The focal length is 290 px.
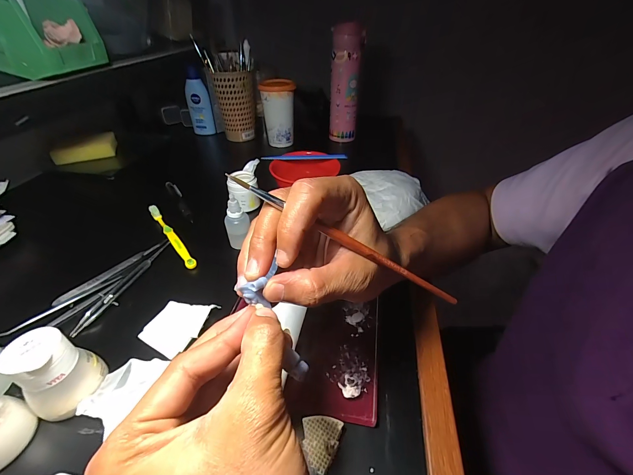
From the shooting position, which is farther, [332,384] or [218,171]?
[218,171]

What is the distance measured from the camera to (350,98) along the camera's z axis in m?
0.61

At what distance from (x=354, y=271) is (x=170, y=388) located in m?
0.11

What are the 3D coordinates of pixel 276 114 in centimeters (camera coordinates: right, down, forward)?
(-8.3, -25.6, 60.3)

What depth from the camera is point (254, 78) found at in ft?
2.10

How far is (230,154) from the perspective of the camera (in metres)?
0.76

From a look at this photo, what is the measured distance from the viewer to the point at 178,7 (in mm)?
629

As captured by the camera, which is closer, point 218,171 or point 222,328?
point 222,328

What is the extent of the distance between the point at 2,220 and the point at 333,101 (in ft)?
1.93

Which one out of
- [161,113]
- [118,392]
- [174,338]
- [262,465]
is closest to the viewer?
[262,465]

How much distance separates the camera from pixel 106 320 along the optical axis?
0.984 ft

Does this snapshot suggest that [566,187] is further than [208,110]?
No

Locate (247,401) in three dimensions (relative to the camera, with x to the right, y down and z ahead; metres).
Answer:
(-0.028, 0.067, 0.118)

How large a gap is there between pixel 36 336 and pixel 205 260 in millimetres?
173

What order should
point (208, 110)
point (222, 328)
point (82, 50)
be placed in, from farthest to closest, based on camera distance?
point (208, 110) → point (82, 50) → point (222, 328)

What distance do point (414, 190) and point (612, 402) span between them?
300mm

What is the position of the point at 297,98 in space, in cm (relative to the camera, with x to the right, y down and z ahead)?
(-5.0, -35.9, 74.8)

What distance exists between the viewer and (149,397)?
0.13 metres

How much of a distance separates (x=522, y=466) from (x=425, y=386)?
6.36 inches

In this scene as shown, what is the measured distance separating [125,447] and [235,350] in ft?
0.18

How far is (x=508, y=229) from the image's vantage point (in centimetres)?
33.7

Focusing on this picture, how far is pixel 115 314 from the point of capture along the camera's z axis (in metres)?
0.31

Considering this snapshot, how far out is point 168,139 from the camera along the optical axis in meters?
0.69
